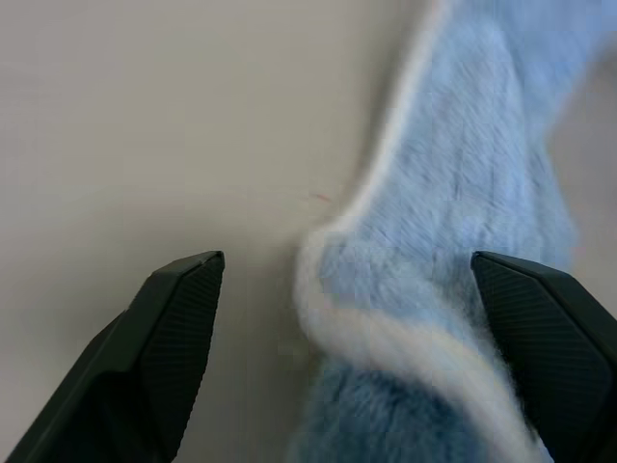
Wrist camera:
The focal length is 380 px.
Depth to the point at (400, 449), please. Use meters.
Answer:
0.072 meters
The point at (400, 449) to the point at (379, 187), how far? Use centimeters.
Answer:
6.8 centimeters
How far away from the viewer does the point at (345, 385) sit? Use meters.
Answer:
0.075 meters
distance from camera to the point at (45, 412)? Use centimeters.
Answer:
5.6 centimeters
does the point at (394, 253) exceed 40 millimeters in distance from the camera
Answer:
Yes
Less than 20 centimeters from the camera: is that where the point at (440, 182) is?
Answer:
Yes
